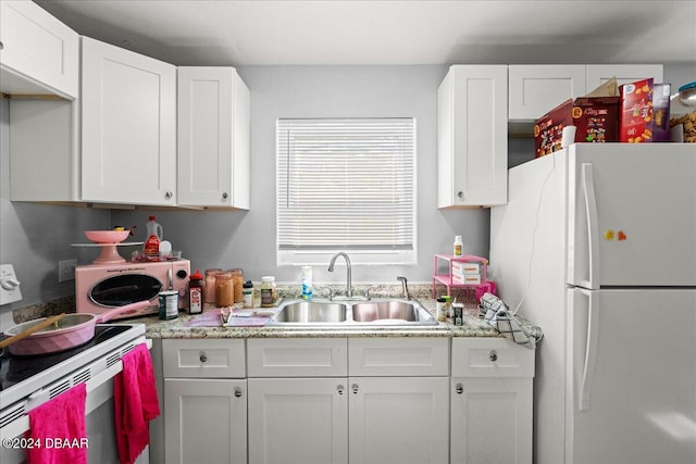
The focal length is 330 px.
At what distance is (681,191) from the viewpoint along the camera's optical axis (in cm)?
137

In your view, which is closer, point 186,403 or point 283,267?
point 186,403

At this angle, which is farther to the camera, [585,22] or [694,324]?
[585,22]

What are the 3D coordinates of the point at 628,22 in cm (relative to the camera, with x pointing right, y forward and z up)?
(150, 177, 112)

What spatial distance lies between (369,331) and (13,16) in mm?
1943

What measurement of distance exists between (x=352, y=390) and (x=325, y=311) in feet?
1.95

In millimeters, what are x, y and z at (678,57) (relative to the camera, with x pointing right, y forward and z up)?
(2108, 2115, 1118)

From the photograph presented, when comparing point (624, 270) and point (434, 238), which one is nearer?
point (624, 270)

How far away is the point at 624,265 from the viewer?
138cm

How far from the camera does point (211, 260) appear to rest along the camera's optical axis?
2.26 meters

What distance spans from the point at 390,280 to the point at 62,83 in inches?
80.0

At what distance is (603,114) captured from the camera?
1.56 metres

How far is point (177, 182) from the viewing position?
191cm

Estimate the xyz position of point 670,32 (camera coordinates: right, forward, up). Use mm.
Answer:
(1807, 1856, 1122)

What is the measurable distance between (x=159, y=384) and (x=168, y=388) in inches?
1.9

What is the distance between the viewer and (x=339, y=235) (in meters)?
2.28

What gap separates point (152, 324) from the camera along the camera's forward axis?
167 cm

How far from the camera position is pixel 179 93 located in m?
1.89

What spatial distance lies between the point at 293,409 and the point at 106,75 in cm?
188

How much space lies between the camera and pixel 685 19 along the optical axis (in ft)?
5.71

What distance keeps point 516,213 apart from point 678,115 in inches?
40.8
